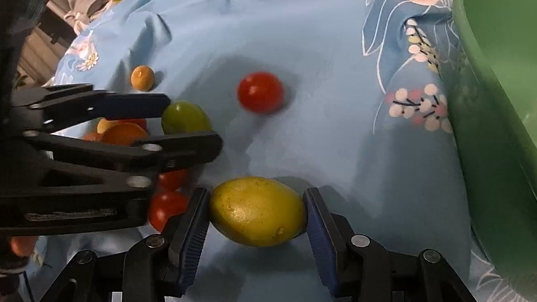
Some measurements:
Q1. With the gripper fingers opening to 0.057 metres, is the tomato @ (259, 91) too wide to fit between them?
A1. No

Q2. Should the yellow-green fruit @ (253, 210) go down or up in the frame in order to reach the tomato @ (259, 91)?
A2. Up

Q3. compared to the yellow-green fruit @ (253, 210), is the tomato @ (259, 91) farther from or closer to the camera?
A3. Farther

